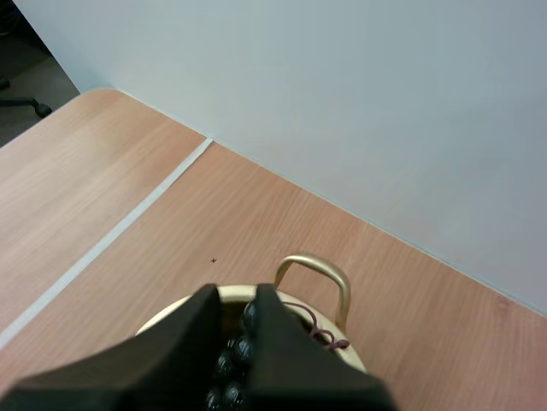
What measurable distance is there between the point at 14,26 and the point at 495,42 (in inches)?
108.39

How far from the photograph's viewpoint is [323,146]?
279mm

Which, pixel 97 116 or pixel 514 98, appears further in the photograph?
pixel 97 116

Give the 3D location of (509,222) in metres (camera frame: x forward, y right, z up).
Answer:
(0.218, 0.156, -0.009)

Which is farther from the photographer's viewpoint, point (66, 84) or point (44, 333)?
point (66, 84)

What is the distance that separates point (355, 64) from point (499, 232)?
0.15 m

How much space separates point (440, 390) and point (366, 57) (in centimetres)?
24.0

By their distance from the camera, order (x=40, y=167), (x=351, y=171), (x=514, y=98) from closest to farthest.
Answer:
(x=514, y=98) → (x=351, y=171) → (x=40, y=167)

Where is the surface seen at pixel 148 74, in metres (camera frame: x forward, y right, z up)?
(0.372, -0.144, 0.152)

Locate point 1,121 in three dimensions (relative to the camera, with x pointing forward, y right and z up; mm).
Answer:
(1685, -1409, 450)

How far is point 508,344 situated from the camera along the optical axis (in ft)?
0.84

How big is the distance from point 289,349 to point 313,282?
23.1cm

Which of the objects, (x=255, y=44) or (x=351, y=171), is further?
(x=351, y=171)

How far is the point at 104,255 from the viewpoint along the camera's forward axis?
32.0 centimetres

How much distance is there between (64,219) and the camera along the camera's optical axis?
1.134ft

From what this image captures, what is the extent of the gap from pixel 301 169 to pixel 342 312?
0.16m

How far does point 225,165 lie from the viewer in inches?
14.70

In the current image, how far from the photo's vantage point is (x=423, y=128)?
20.6 centimetres

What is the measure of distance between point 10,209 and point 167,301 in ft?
0.71

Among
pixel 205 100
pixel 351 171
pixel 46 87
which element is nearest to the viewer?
pixel 351 171

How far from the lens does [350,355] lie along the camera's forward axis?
7.41 inches

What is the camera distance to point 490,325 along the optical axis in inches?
10.47

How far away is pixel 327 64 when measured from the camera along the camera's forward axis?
21.4cm
